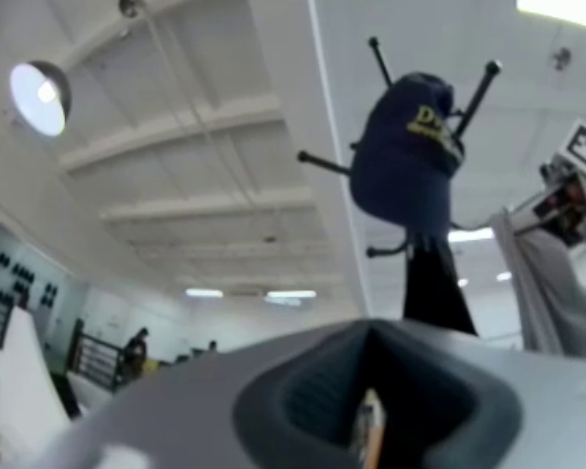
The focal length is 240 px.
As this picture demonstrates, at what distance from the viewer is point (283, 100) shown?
938 millimetres

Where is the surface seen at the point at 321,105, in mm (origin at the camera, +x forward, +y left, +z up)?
(926, -98, 550)

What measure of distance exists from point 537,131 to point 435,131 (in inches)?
148.57

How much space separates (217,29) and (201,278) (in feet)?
19.279

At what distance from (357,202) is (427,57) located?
2594mm

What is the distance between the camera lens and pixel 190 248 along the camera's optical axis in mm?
5655

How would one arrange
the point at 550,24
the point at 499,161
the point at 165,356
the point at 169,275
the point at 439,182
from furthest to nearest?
the point at 169,275 → the point at 165,356 → the point at 499,161 → the point at 550,24 → the point at 439,182

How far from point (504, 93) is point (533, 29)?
32.54 inches

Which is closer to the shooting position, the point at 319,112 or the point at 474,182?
the point at 319,112

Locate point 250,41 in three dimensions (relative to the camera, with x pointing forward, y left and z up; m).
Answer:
(2.007, 0.546, 1.876)

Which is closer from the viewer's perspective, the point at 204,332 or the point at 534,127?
the point at 534,127

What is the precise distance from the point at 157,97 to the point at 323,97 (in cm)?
286.6

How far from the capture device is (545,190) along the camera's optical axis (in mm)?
187

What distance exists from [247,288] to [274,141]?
4211 mm

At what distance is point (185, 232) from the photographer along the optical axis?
17.056 feet

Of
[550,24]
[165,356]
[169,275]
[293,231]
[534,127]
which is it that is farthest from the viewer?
[169,275]

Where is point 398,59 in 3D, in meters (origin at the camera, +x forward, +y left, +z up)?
(1.818, -0.957, 1.756)

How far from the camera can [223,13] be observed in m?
1.782

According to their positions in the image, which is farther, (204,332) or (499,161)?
(204,332)

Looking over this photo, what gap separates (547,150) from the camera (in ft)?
6.863

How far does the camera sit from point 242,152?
3.306 metres

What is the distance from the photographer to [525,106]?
5.650ft

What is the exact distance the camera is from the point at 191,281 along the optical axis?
268.08 inches
